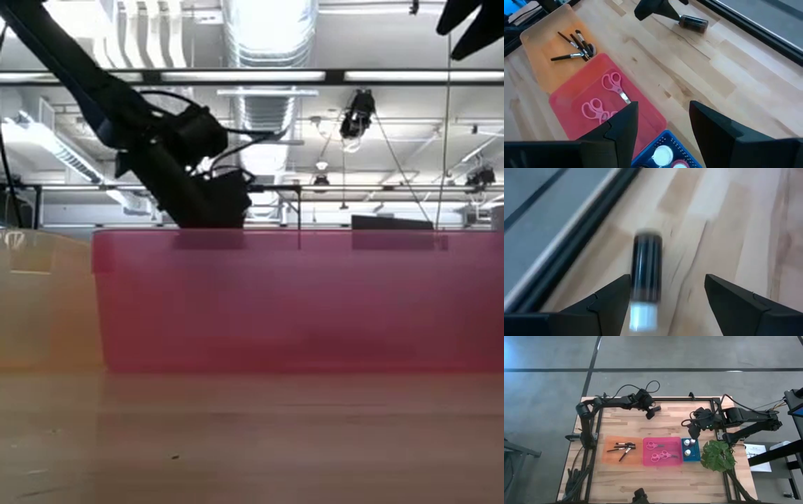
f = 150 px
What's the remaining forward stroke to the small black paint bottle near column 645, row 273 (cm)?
3.5 cm
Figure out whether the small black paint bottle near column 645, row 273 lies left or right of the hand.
Left
